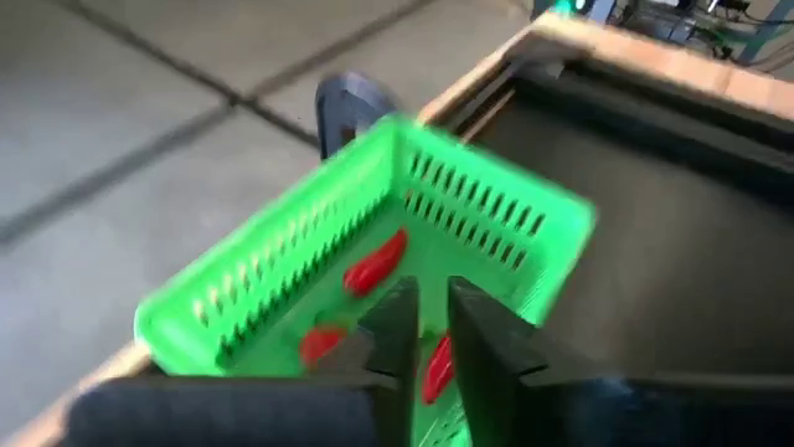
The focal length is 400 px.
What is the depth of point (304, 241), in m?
0.190
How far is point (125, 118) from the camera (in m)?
1.665
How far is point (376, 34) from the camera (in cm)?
228.7
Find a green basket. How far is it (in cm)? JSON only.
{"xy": [498, 225], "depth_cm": 20.4}
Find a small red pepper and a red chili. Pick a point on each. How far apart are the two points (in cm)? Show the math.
Small red pepper: at (324, 337), depth ≈ 18.0 cm
Red chili: at (370, 271), depth ≈ 20.2 cm
Difference across the image ≈ 3.3 cm
Depth difference = 20.2 - 18.0 = 2.2 cm
Distance = √(difference across the image² + depth difference²) = √(3.3² + 2.2²) = 4.0 cm
